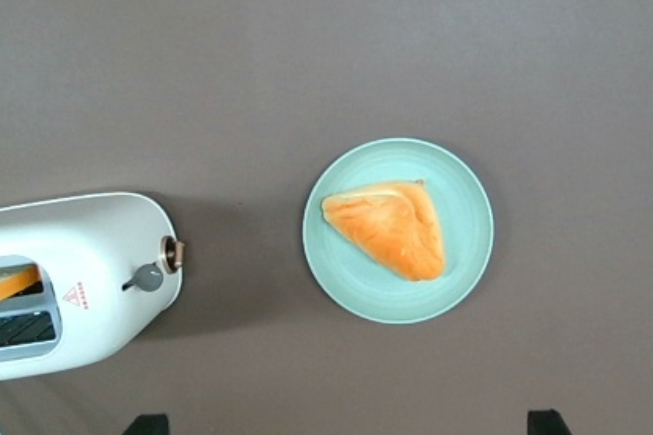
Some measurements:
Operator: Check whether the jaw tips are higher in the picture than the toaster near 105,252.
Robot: No.
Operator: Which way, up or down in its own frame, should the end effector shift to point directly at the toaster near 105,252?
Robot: Down.
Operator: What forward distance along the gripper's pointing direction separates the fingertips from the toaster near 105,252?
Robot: 35.5 centimetres.
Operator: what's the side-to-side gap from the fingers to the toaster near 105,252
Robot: Left by 23.6 centimetres.
